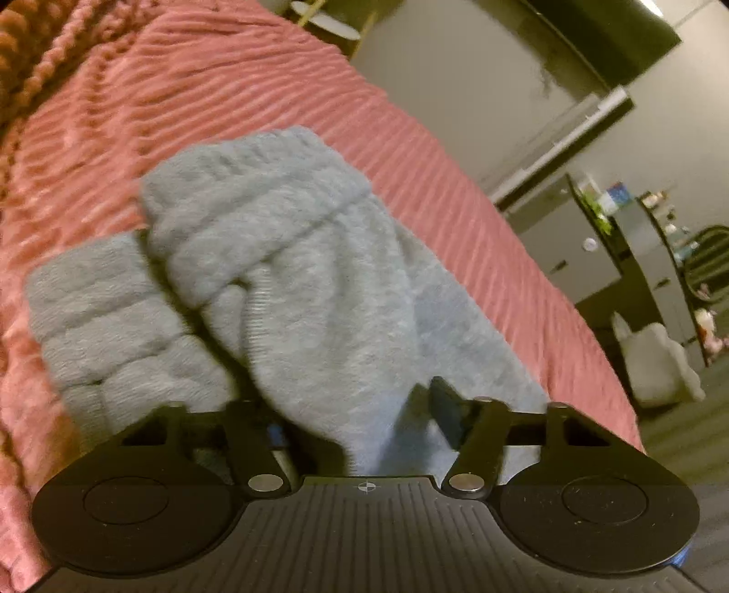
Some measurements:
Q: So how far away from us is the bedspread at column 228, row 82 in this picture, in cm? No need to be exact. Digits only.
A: 21
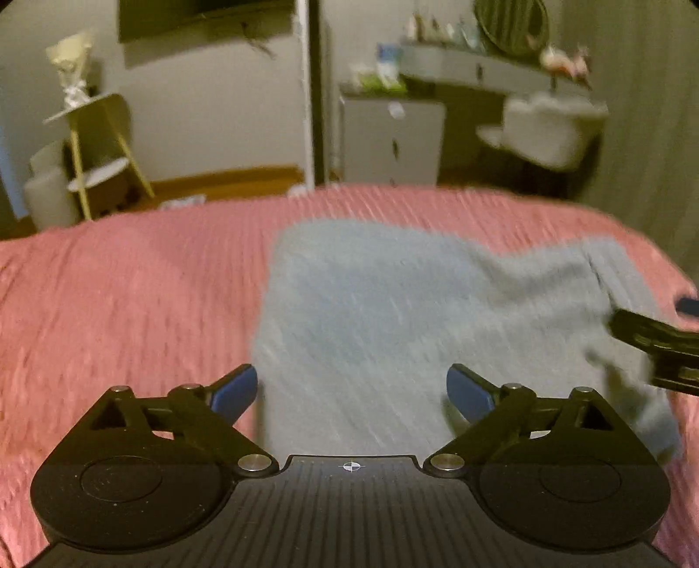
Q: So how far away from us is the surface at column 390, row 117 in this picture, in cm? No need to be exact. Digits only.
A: 111
